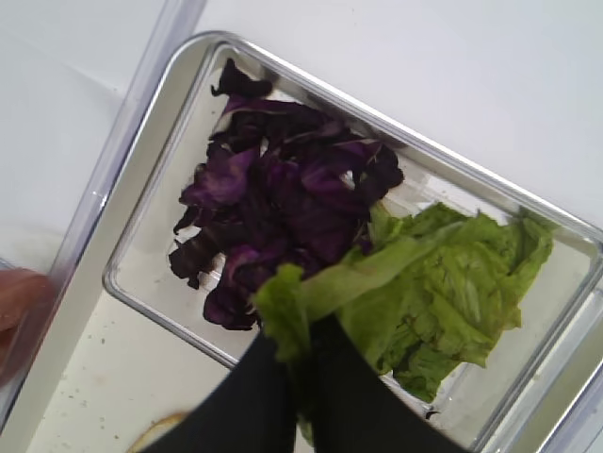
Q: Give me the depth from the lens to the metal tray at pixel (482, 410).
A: roughly 9.8 inches
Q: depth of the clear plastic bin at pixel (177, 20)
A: roughly 10.1 inches
